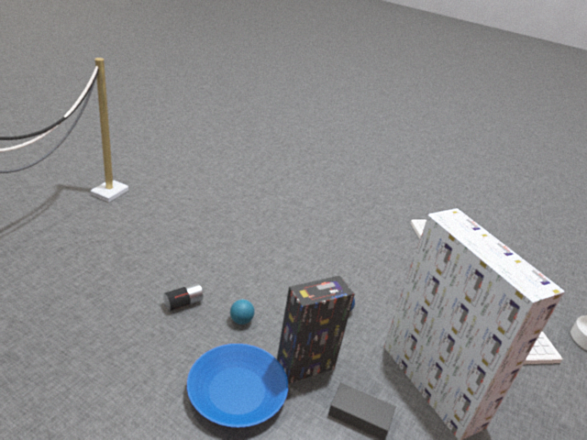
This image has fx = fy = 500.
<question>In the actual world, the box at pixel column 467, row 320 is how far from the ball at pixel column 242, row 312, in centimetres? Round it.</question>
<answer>36 cm</answer>
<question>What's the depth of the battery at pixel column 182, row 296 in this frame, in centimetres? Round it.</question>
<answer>87 cm</answer>
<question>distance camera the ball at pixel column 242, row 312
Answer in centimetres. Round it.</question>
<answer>85 cm</answer>
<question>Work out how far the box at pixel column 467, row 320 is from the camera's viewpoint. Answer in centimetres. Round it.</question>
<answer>69 cm</answer>
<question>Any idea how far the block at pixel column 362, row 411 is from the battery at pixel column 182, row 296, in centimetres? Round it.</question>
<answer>36 cm</answer>
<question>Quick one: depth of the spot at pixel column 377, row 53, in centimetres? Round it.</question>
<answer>255 cm</answer>
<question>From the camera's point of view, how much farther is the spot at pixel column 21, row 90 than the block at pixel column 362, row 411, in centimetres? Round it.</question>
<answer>85 cm</answer>
